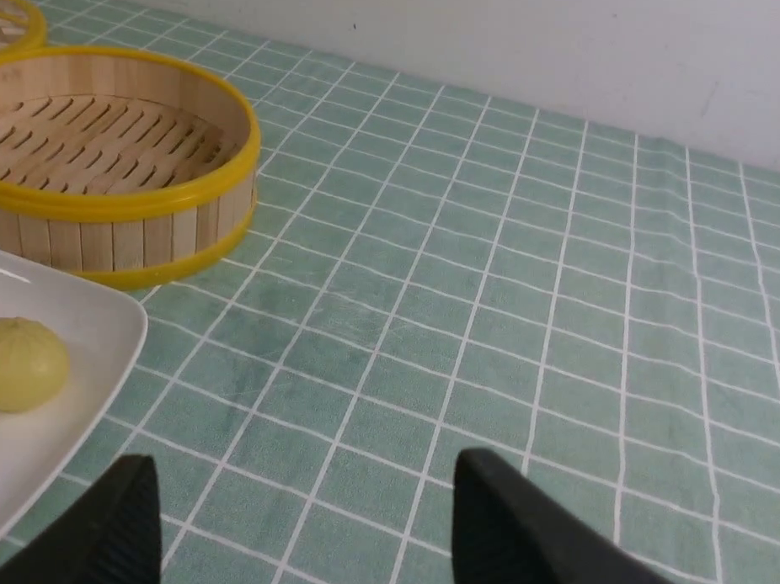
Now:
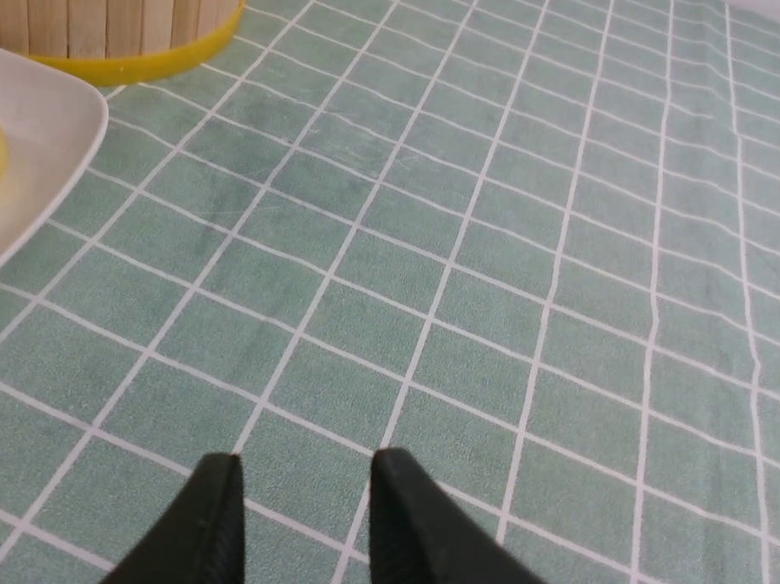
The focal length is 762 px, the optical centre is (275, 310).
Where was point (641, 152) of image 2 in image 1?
[608, 303]
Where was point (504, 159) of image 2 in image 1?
[485, 321]
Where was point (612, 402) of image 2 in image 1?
hidden
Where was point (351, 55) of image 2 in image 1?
[348, 237]
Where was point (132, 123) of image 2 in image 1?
[166, 319]
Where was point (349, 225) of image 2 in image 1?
[351, 394]
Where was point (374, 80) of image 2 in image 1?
[368, 258]
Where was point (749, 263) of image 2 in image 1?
[710, 401]
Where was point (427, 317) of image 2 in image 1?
[421, 475]
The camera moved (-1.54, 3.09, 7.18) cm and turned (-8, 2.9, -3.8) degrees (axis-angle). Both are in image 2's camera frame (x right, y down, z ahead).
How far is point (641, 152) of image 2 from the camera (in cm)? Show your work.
In image 1: (608, 303)
Lens distortion: small
Without the rotation = (608, 303) rotated by (8, -2.9, 3.8) degrees = (569, 218)
Disparity in x = 569 − 641 = -72 px
Pixels from centre = 569 − 275 = 294 px
Depth = (focal length × move right − pixels from centre × move ahead) ÷ disparity = (762 × (-1.54) − 294 × 7.18) ÷ (-72) = (-1173.48 − 2110.92) ÷ (-72) = -3284.4 ÷ (-72) = 45.6 cm
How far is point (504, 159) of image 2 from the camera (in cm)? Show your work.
In image 1: (485, 321)
Lens distortion: small
Without the rotation = (485, 321) rotated by (8, -2.9, 3.8) degrees = (448, 227)
Disparity in y = 227 − 159 = 68 px
Pixels from centre = 227 − 310 = -83 px
Depth = (focal length × move down − pixels from centre × move ahead) ÷ disparity = (762 × 3.09 − (-83) × 7.18) ÷ 68 = (2354.58 − (-595.94)) ÷ 68 = 2950.52 ÷ 68 = 43.4 cm
